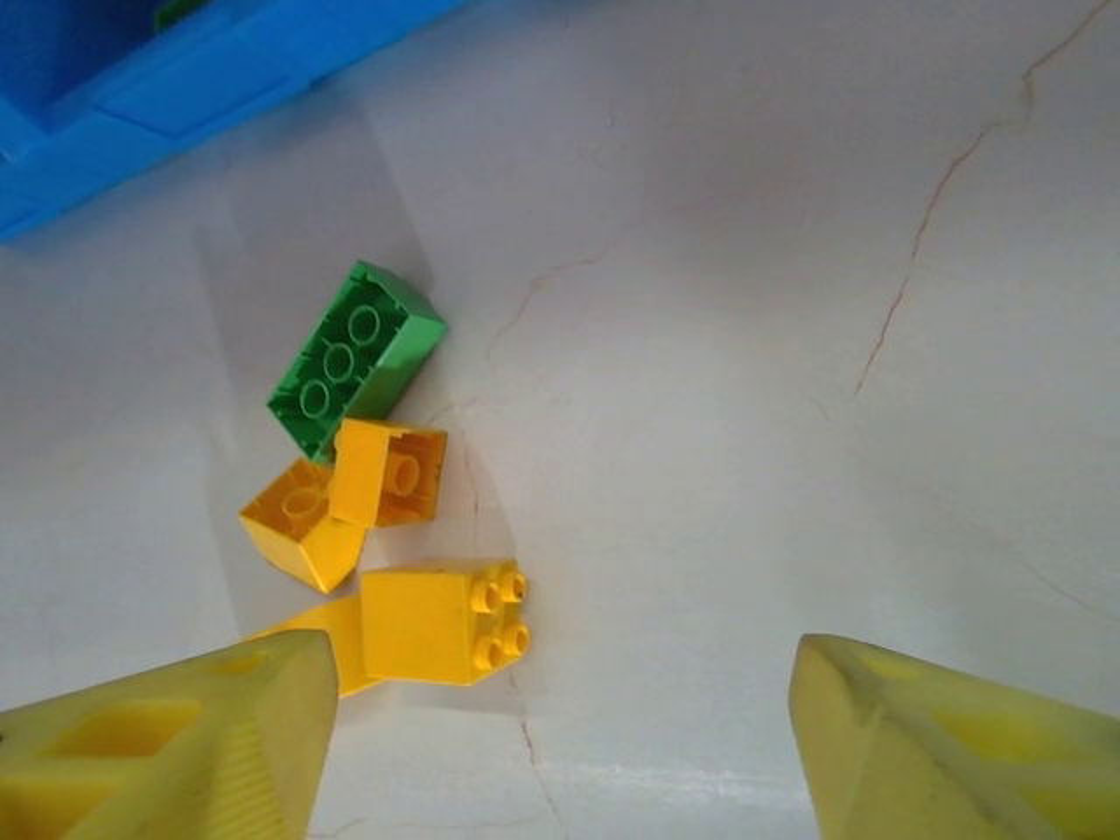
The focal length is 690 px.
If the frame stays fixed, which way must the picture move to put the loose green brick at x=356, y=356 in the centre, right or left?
right
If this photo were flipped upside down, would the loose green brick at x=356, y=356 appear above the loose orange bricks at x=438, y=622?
no
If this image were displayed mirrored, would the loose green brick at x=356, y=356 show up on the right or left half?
right
